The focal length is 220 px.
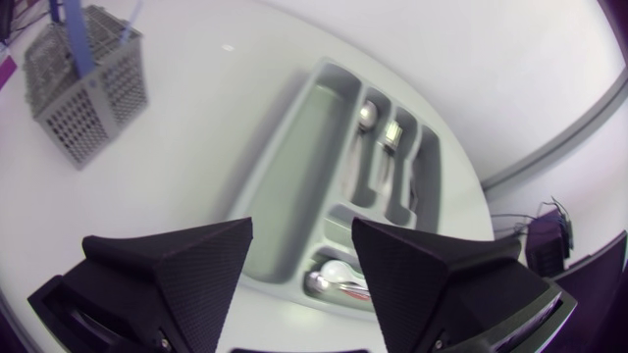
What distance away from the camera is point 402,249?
0.064m

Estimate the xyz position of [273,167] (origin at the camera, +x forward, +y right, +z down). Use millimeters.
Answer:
(284, -40, 2)

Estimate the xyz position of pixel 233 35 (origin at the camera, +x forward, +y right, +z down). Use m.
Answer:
(0.385, -0.147, -0.265)

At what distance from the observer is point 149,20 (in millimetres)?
328

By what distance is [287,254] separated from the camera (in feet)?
0.766

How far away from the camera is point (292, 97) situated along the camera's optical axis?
1.175 feet

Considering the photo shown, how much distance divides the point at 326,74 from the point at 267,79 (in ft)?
0.336

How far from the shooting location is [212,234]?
0.241ft

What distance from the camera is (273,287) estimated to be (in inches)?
7.42

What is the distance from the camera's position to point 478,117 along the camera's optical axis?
1.890 feet

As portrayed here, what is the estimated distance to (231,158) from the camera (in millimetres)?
270

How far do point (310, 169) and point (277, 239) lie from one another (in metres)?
0.107

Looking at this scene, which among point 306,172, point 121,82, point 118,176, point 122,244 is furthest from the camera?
point 306,172

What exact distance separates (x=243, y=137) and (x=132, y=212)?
0.173m

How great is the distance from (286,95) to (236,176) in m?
0.168

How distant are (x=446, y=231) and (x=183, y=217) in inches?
17.53

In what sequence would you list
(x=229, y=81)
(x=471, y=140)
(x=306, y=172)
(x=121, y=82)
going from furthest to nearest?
(x=471, y=140) > (x=229, y=81) > (x=306, y=172) > (x=121, y=82)

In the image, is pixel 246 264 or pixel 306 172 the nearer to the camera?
pixel 246 264

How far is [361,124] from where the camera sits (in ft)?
1.206

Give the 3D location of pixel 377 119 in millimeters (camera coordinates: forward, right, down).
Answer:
(383, 131, -83)

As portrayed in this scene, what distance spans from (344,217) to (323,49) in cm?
39.4

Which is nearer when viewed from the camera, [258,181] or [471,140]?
[258,181]

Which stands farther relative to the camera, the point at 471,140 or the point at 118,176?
the point at 471,140
